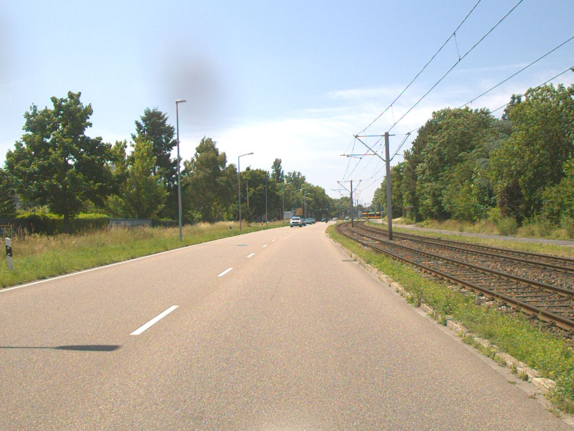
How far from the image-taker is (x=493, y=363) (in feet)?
22.5

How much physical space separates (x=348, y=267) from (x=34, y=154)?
90.4ft

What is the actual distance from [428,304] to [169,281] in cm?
830

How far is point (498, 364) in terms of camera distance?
6.82 metres

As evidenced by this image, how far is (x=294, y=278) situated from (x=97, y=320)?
8007 millimetres

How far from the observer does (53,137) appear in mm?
42564

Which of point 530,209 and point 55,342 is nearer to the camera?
point 55,342

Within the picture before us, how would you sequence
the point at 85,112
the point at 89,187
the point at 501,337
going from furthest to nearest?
the point at 85,112 → the point at 89,187 → the point at 501,337

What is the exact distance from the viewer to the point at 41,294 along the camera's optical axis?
44.3 feet

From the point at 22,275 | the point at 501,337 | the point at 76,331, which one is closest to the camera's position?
the point at 501,337

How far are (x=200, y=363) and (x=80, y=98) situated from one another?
4115cm

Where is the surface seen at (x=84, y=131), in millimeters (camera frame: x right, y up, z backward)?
(-13957, 5519, -43473)

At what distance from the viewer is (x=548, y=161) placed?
51109 millimetres

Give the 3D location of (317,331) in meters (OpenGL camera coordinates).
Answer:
(0.44, -1.56, -8.84)

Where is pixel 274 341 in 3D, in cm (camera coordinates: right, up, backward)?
(-16, -156, -814)

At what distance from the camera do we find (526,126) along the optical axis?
50766 millimetres

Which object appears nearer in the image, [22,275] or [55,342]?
[55,342]

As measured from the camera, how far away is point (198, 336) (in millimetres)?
8532

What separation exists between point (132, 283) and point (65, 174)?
100.0ft

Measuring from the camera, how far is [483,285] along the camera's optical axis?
49.1ft

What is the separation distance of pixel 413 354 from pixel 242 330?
2.63 meters

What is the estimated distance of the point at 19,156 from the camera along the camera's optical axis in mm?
40739

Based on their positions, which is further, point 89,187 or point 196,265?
point 89,187
